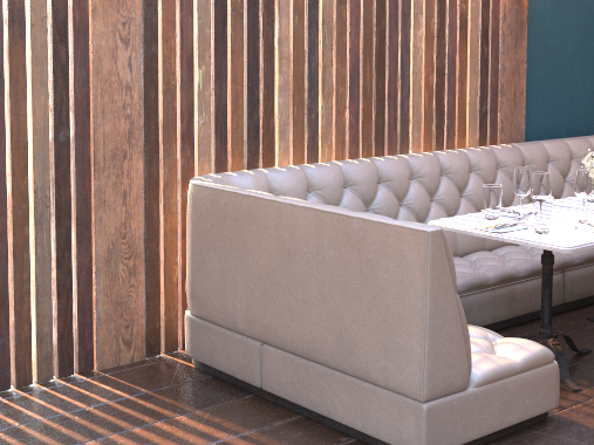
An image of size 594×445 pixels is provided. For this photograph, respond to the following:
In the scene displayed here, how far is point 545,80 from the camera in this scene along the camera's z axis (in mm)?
6637

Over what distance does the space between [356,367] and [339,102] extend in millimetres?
1985

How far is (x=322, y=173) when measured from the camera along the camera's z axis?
5.24 metres

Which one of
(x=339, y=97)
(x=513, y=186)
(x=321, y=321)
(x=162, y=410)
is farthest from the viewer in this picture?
(x=339, y=97)

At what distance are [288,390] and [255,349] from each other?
25 centimetres

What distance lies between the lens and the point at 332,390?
13.2ft

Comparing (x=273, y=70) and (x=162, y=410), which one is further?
(x=273, y=70)

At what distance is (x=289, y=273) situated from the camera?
4.17 meters

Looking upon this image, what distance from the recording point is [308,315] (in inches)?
161

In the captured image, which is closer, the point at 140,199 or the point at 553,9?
the point at 140,199

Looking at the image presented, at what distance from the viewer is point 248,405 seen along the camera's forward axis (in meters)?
4.37

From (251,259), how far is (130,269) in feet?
2.49

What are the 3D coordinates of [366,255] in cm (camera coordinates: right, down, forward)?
(25, 12, 380)

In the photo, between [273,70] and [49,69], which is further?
[273,70]

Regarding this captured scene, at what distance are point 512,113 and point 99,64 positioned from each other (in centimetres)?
286

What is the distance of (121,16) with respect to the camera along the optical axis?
4626 millimetres

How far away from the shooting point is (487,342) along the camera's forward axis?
4.12 metres

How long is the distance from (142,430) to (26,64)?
1.58 meters

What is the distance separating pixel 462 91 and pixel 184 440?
296 centimetres

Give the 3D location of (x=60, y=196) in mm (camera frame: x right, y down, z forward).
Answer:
(-1024, -119, 4589)

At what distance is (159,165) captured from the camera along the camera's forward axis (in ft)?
16.1

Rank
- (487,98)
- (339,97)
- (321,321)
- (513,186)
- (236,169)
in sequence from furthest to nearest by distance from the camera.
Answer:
(487,98) > (339,97) > (236,169) > (513,186) > (321,321)

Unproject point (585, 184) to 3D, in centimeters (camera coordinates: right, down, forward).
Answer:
(130, -17, 461)
